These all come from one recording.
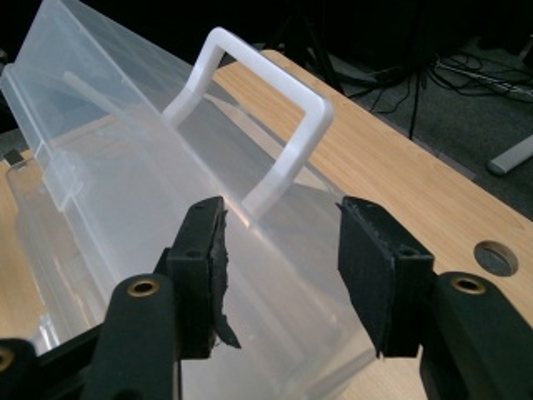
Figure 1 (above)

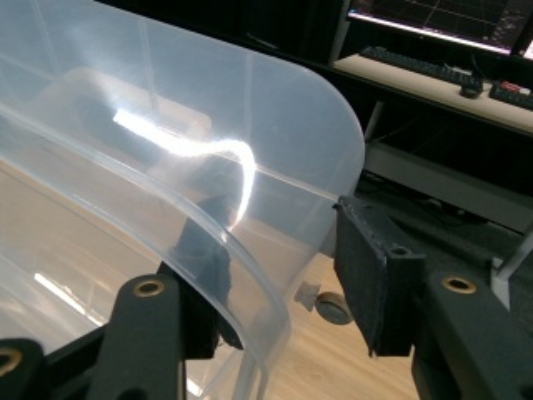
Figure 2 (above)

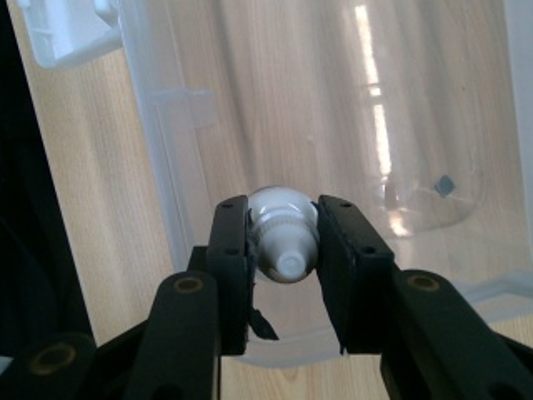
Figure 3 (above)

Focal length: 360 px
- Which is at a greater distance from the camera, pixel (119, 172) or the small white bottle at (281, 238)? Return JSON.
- {"answer": "pixel (119, 172)"}
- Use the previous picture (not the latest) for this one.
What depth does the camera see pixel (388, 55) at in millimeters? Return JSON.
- {"answer_mm": 1423}
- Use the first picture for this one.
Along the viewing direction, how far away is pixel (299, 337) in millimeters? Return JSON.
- {"answer_mm": 95}
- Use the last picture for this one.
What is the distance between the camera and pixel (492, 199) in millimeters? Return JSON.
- {"answer_mm": 237}
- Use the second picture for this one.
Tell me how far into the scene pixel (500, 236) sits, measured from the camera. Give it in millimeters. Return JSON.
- {"answer_mm": 1948}
